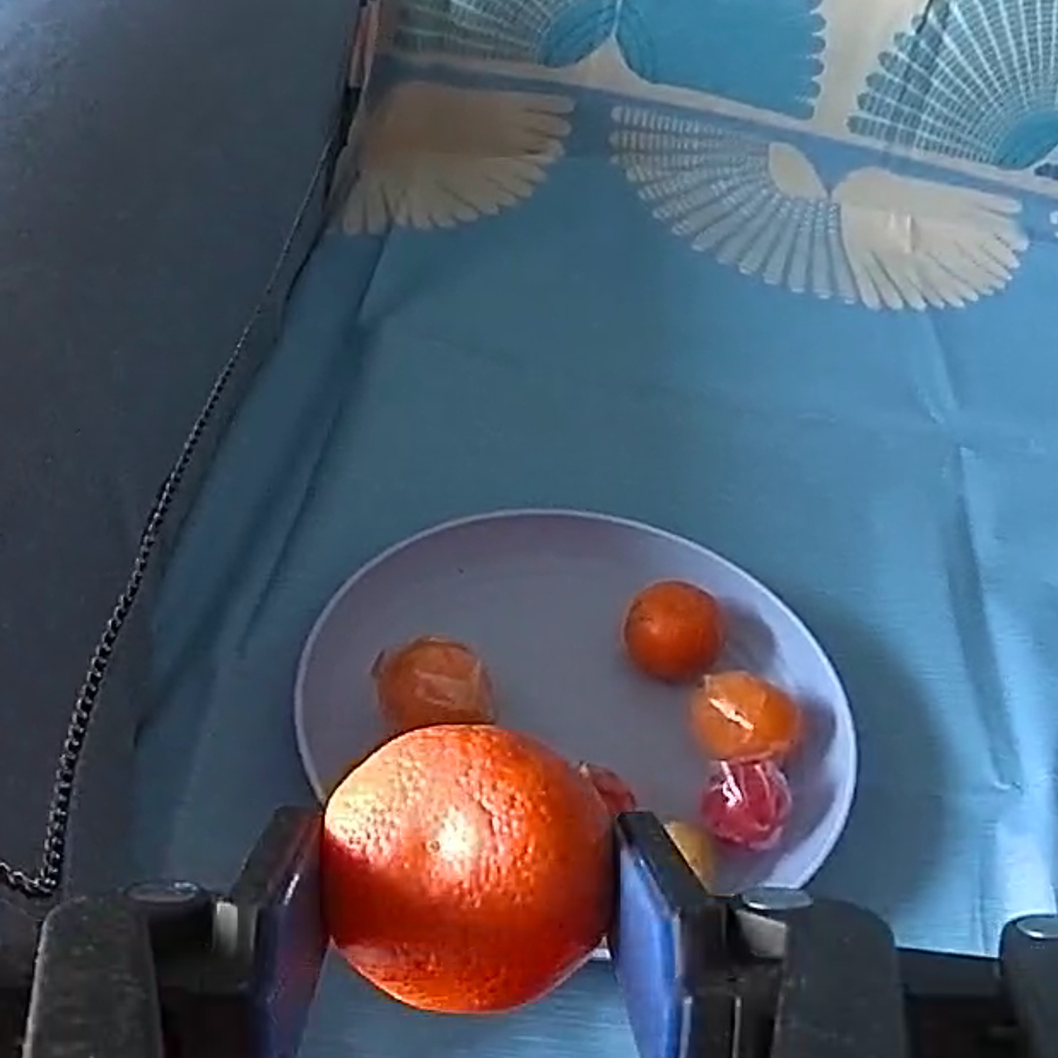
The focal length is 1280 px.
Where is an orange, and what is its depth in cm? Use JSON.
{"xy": [469, 852], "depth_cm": 12.9}
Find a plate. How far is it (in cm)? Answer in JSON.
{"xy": [534, 588], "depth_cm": 48.7}
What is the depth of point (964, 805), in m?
0.438
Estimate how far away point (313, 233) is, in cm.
67.3
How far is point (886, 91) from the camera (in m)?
0.728
